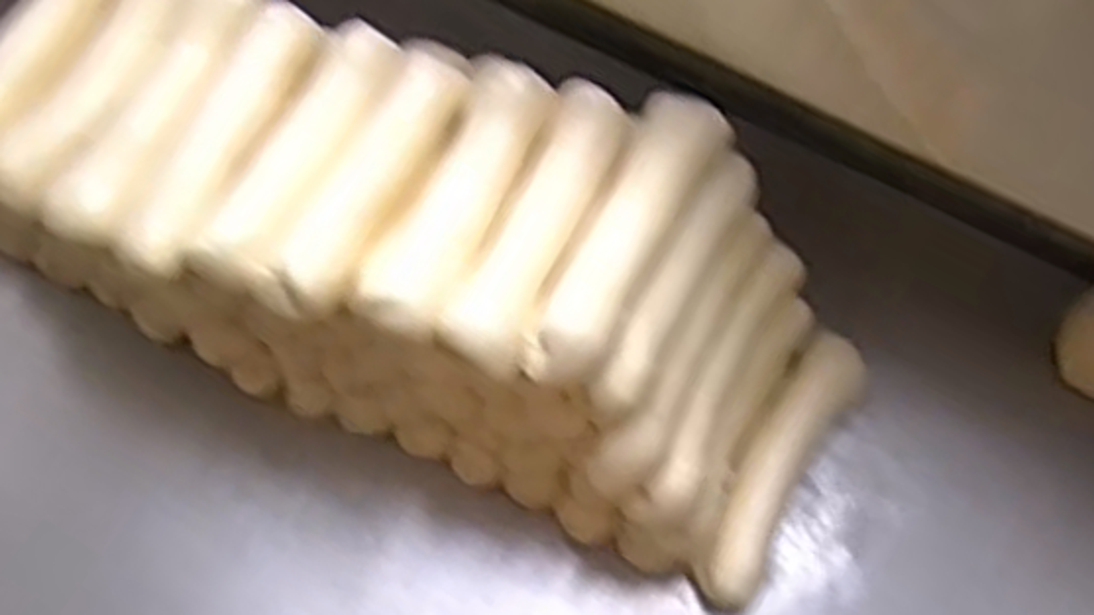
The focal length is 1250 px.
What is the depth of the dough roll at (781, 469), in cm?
56.2
